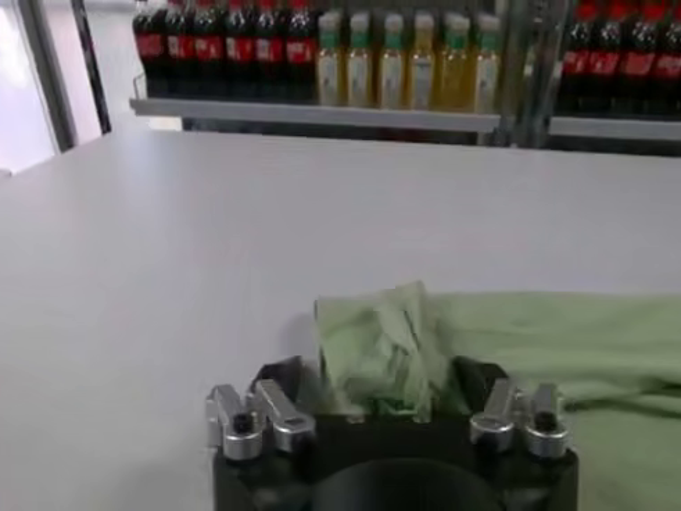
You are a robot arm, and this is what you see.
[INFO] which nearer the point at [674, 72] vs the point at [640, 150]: point at [674, 72]
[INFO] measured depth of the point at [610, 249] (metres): 0.362
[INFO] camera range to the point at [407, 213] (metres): 0.410
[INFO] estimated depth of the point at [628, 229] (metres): 0.390
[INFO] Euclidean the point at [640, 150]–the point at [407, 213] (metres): 1.206
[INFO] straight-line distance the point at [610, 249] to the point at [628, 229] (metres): 0.047
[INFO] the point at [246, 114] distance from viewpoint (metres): 1.112
